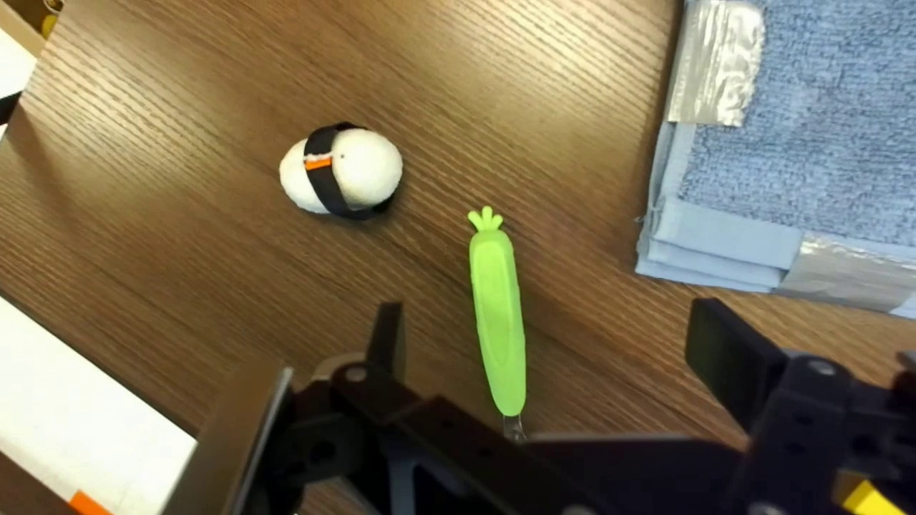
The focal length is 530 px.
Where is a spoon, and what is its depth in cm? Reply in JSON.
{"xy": [499, 310], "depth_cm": 23.9}
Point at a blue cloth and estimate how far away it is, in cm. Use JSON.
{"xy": [802, 144], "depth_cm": 20.7}
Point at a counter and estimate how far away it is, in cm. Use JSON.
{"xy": [173, 287], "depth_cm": 28.6}
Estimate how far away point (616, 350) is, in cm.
25.6
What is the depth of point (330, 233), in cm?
27.0
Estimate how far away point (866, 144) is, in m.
0.203
